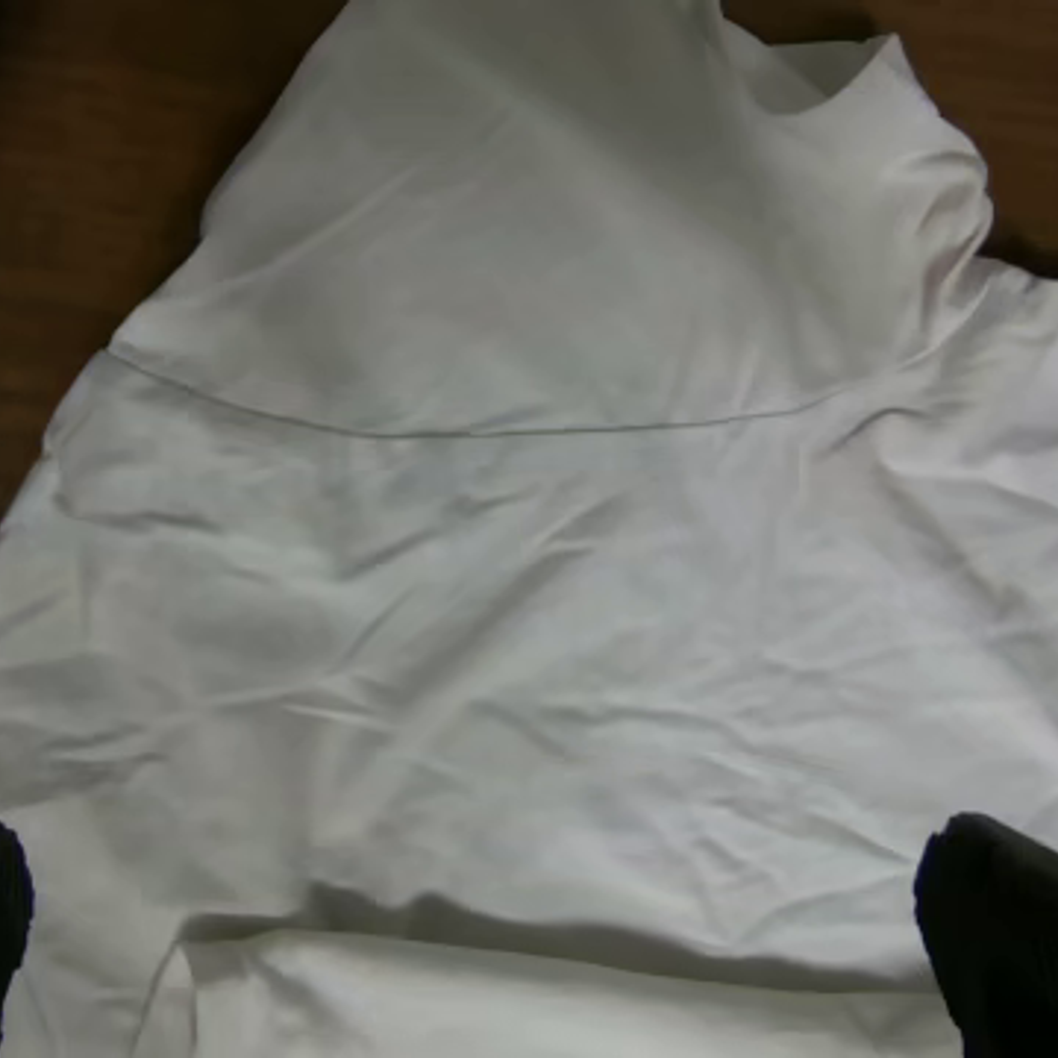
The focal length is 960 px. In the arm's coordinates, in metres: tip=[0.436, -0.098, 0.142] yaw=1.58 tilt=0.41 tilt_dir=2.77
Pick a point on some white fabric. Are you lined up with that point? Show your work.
White fabric: pixel (630, 533)
Going straight down, the gripper lands at: (380, 617)
Gap right in the picture ~ 0.064 m
Gap up in the picture ~ 0.021 m
Picture right, in the arm's axes = (cos(yaw), sin(yaw)) = (cos(1.58), sin(1.58)) = (-0.009, 1.000)
Picture up, in the arm's axes = (-sin(yaw), cos(yaw)) = (-1.000, -0.009)
Move = gap right * picture right + gap up * picture up = 0.064 * (-0.009, 1.000) + 0.021 * (-1.000, -0.009) = (-0.022, 0.064) m
Goal = tip + move = (0.436, -0.098) + (-0.022, 0.064) = (0.414, -0.034) m
Distance to move = sqrt((-0.022)**2 + 0.064**2) = 0.068 m
Lined up (within 0.02 m)? 0.068 >= 0.02, so no
